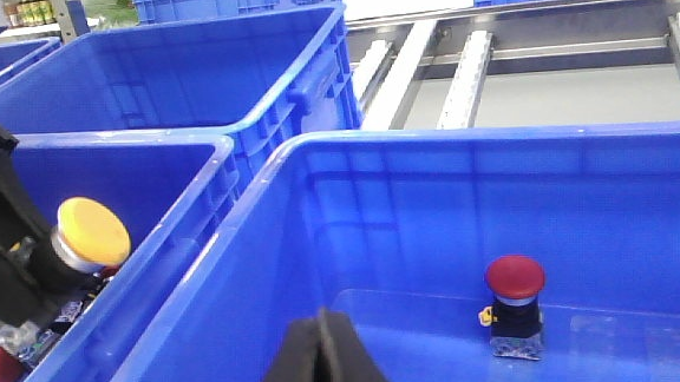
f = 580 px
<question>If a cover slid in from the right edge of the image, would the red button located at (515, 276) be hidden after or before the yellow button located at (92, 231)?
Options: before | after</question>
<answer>before</answer>
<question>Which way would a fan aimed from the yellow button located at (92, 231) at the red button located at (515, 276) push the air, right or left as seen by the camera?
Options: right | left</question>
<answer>right</answer>
